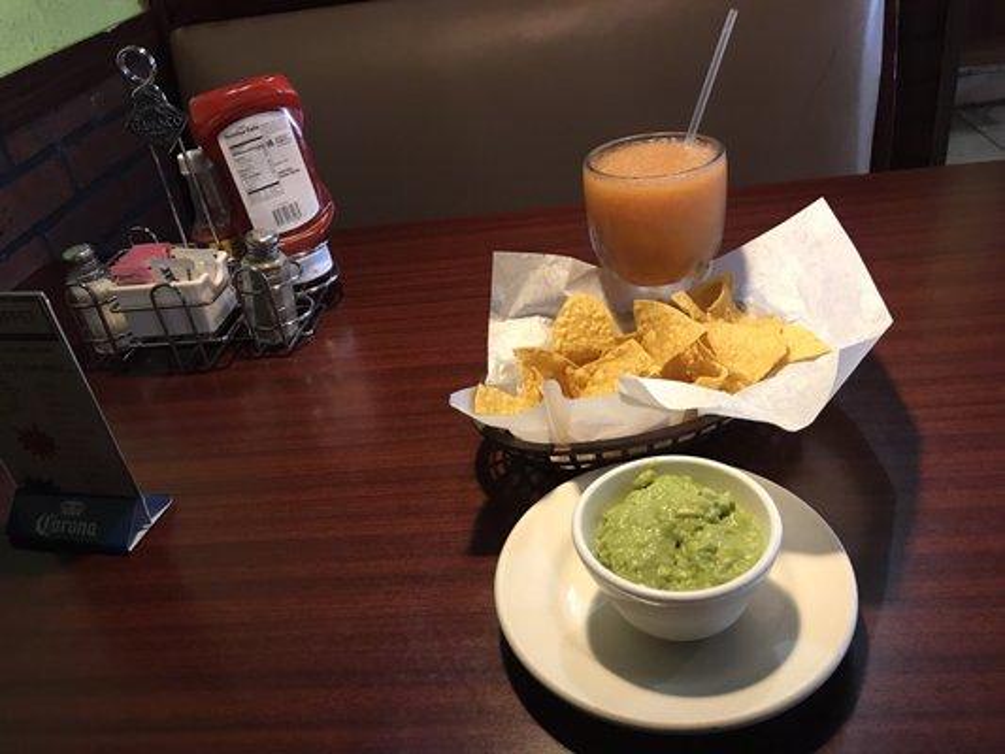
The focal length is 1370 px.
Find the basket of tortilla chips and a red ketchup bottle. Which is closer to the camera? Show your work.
Basket of tortilla chips: pixel (670, 347), depth ≈ 83.3 cm
Red ketchup bottle: pixel (268, 164), depth ≈ 106.6 cm
Compare the depths: 83.3 < 106.6
Answer: basket of tortilla chips
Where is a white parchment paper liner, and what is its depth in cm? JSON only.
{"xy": [764, 281], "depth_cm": 93.4}
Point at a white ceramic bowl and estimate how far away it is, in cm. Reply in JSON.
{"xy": [666, 602], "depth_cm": 65.2}
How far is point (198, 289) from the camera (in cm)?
100.5
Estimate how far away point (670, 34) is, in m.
1.423
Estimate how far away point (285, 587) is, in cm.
77.7
